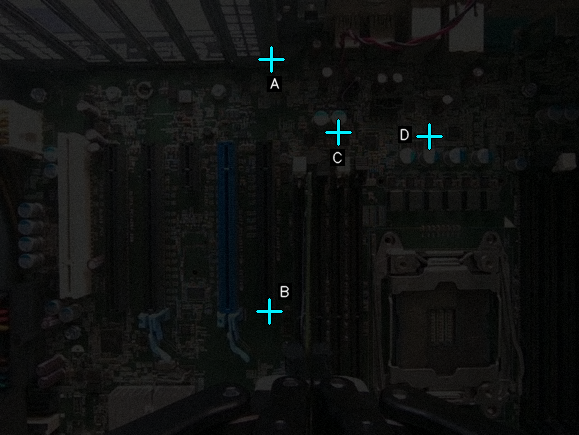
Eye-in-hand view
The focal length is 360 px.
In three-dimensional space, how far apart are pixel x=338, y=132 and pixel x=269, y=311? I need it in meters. 0.105 m
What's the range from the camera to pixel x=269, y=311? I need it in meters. 0.191 m
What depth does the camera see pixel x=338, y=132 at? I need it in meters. 0.197 m
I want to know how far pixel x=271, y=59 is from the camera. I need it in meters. 0.189 m
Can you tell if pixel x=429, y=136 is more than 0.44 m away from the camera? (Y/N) N
